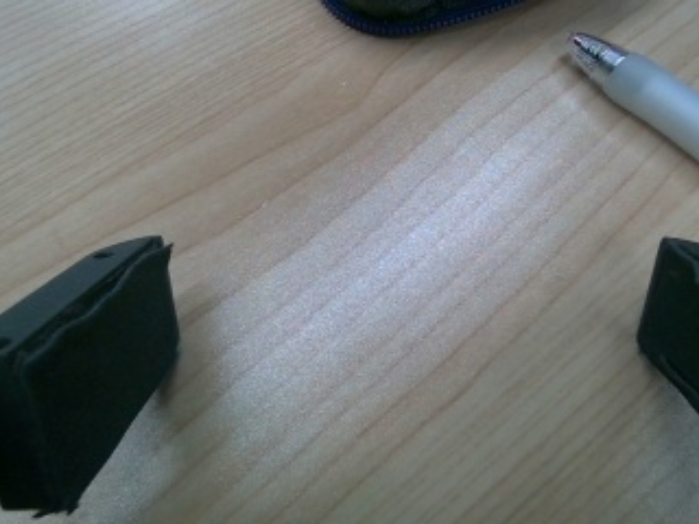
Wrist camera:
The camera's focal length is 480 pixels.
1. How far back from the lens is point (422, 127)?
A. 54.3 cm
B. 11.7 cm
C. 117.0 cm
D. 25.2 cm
B
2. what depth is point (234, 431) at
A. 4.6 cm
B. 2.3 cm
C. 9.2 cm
C
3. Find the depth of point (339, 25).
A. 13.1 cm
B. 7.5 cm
A
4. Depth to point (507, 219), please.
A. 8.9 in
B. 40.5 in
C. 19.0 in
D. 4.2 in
D
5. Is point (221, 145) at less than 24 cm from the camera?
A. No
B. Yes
B
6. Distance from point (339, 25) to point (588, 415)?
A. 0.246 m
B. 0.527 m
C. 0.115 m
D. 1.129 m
C
